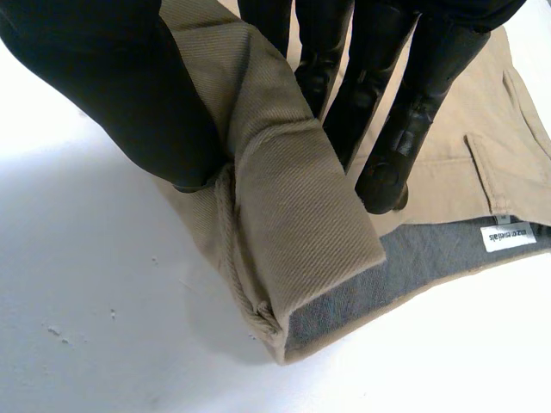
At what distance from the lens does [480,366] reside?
0.631 ft

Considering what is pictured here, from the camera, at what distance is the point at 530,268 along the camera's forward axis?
0.244 metres

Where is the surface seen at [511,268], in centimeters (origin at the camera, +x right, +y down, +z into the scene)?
(16.4, 4.4, 23.1)

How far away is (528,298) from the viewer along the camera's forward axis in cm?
23.4

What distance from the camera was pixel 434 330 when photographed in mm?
184

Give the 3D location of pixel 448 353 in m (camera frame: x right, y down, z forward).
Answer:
(0.097, 0.082, 0.184)

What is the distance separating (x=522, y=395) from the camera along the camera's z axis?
0.659 feet

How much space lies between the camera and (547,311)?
0.795 feet

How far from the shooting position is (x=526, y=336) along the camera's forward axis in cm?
22.1

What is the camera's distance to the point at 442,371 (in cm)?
17.9

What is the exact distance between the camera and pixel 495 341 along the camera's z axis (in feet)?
0.672
